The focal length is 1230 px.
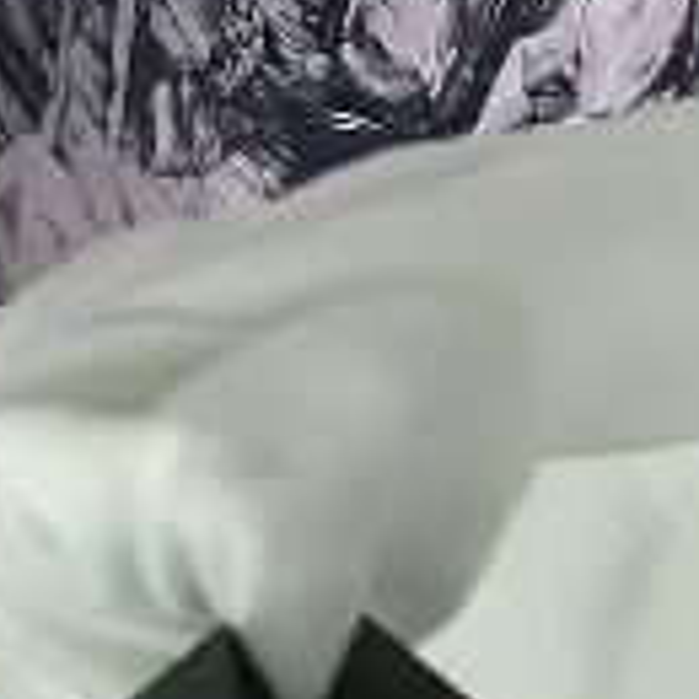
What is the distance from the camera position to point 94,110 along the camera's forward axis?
0.377 meters

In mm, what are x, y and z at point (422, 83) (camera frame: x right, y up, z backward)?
(16, 61, -290)

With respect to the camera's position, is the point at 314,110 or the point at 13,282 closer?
the point at 314,110

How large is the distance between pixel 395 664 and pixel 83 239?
0.899 ft

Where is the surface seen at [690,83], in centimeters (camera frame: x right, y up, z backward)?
(6.5, 5.1, -24.7)

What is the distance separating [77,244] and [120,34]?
0.239 feet

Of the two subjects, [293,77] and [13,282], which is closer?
[293,77]

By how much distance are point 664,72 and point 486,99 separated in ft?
0.139

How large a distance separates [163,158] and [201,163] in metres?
0.016

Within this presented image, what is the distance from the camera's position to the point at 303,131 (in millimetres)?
319

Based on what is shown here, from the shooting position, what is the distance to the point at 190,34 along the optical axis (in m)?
0.340

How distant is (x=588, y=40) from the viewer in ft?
0.854

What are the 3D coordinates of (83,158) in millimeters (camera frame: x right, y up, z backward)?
(-83, 59, -387)

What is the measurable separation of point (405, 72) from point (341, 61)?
0.021 m

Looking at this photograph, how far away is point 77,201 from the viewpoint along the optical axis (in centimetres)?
39.5

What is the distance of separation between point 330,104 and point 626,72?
81 millimetres

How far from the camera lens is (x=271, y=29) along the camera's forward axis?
31.9 cm

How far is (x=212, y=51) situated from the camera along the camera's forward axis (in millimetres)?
335

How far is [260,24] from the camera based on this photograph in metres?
0.321

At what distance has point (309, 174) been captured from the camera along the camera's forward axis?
1.051 feet
